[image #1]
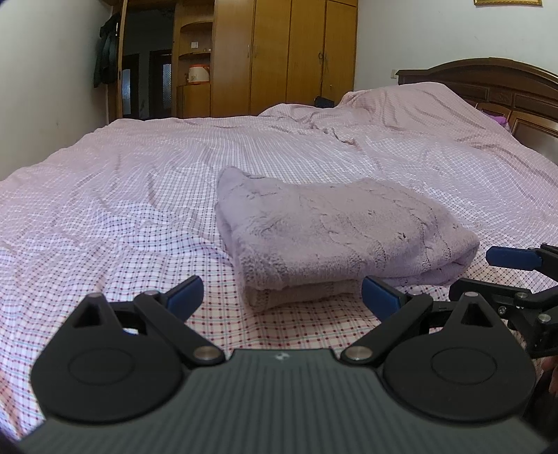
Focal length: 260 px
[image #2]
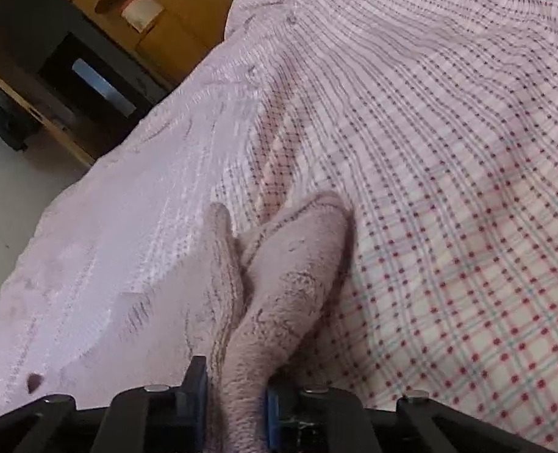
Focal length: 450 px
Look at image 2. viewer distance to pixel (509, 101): 0.14m
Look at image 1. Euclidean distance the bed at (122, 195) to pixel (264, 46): 2.69m
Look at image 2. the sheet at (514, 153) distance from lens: 0.13m
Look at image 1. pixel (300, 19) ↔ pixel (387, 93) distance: 1.82m
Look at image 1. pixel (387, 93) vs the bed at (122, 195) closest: the bed at (122, 195)
